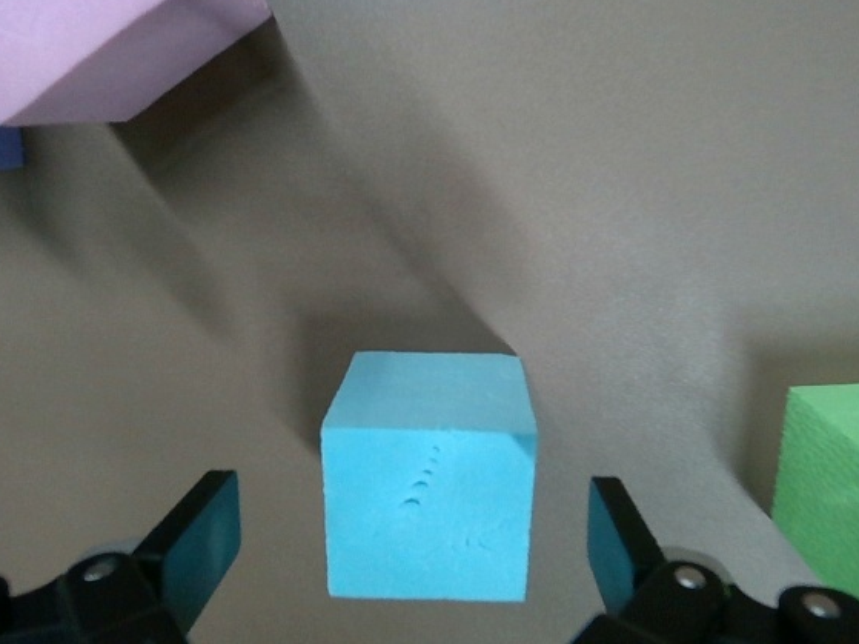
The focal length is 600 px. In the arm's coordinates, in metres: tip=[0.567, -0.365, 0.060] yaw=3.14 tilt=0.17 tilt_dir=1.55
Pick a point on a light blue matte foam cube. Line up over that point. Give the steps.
Light blue matte foam cube: pixel (427, 435)
Where the gripper would land: (416, 490)
Error right in the picture ≈ 0.004 m
Error up in the picture ≈ 0.018 m
Picture right, in the arm's axes = (cos(yaw), sin(yaw)) = (cos(3.14), sin(3.14)) = (-1.000, 0.002)
Picture up, in the arm's axes = (-sin(yaw), cos(yaw)) = (-0.002, -1.000)
Move = error right × picture right + error up × picture up = 0.004 × (-1.000, 0.002) + 0.018 × (-0.002, -1.000) = (-0.004, -0.018) m
Target = tip + move = (0.567, -0.365) + (-0.004, -0.018) = (0.563, -0.383) m
Distance to move = √((-0.004)² + (-0.018)²) = 0.018 m
Lined up already (within 0.02 m)? 0.018 < 0.02, so yes
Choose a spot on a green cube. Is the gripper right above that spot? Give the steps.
Green cube: pixel (858, 463)
Where the gripper would land: (416, 490)
Error right in the picture ≈ 0.139 m
Error up in the picture ≈ -0.004 m
Picture right, in the arm's axes = (cos(yaw), sin(yaw)) = (cos(3.14), sin(3.14)) = (-1.000, 0.002)
Picture up, in the arm's axes = (-sin(yaw), cos(yaw)) = (-0.002, -1.000)
Move = error right × picture right + error up × picture up = 0.139 × (-1.000, 0.002) + (-0.004) × (-0.002, -1.000) = (-0.139, 0.004) m
Target = tip + move = (0.567, -0.365) + (-0.139, 0.004) = (0.428, -0.361) m
Distance to move = √((-0.139)² + 0.004²) = 0.139 m
Lined up (within 0.02 m)? 0.139 ≥ 0.02, so no
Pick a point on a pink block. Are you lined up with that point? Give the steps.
Pink block: pixel (89, 6)
Where the gripper would land: (416, 490)
Error right in the picture ≈ -0.071 m
Error up in the picture ≈ 0.131 m
Picture right, in the arm's axes = (cos(yaw), sin(yaw)) = (cos(3.14), sin(3.14)) = (-1.000, 0.002)
Picture up, in the arm's axes = (-sin(yaw), cos(yaw)) = (-0.002, -1.000)
Move = error right × picture right + error up × picture up = -0.071 × (-1.000, 0.002) + 0.131 × (-0.002, -1.000) = (0.071, -0.131) m
Target = tip + move = (0.567, -0.365) + (0.071, -0.131) = (0.638, -0.496) m
Distance to move = √(0.071² + (-0.131)²) = 0.149 m
Lined up (within 0.02 m)? 0.149 ≥ 0.02, so no
